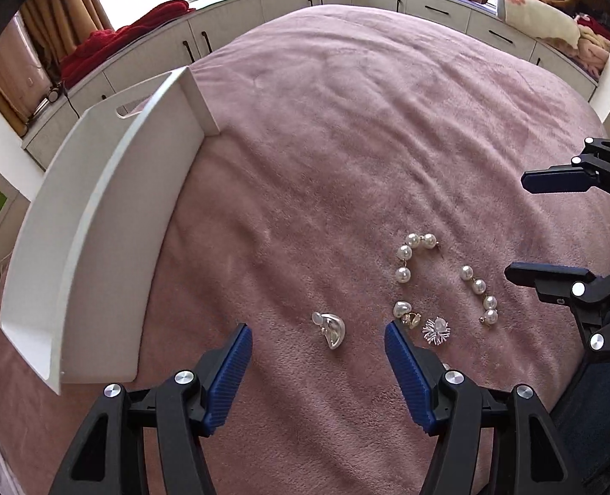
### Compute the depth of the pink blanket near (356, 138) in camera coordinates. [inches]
Approximately 9.5 in.

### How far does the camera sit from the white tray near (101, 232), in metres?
Approximately 0.140 m.

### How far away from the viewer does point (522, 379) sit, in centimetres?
Approximately 12.6 cm.

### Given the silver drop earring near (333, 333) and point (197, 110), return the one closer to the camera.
The silver drop earring near (333, 333).

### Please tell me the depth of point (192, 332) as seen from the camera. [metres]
Approximately 0.186 m.

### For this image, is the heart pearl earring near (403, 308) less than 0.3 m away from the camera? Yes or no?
Yes.

